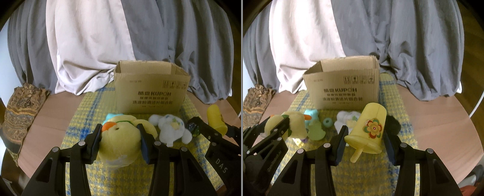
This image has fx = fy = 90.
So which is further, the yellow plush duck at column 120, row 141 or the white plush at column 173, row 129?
The white plush.
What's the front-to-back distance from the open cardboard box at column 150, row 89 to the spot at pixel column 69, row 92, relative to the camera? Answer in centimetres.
26.3 cm.
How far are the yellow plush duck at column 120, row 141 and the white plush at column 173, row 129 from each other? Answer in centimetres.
17.0 cm.
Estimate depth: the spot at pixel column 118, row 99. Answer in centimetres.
28.9 cm.
